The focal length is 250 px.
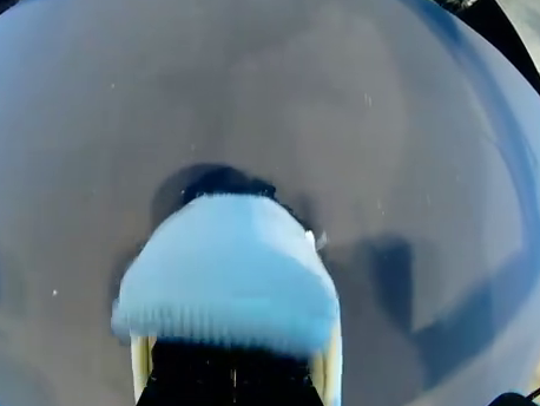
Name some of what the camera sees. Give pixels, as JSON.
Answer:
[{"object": "shoe", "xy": [225, 270]}]

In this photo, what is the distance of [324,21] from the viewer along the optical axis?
17.7 centimetres

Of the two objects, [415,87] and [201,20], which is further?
[415,87]

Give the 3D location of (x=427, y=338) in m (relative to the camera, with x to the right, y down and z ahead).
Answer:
(0.145, 0.115, 0.164)

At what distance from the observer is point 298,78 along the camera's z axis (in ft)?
0.547

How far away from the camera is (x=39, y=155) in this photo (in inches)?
5.30

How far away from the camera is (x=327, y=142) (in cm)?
16.4

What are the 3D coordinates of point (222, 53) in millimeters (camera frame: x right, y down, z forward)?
(-32, -113, 161)

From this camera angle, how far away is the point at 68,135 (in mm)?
140

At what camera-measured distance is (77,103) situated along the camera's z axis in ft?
0.469

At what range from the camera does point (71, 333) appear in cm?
12.7

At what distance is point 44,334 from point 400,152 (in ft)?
1.073

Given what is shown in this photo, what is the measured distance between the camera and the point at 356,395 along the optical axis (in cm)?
15.2

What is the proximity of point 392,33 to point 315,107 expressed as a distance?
14.4cm

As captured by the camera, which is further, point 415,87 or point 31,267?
point 415,87

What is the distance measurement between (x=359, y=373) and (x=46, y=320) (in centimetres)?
25.6

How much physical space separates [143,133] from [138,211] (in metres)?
0.053
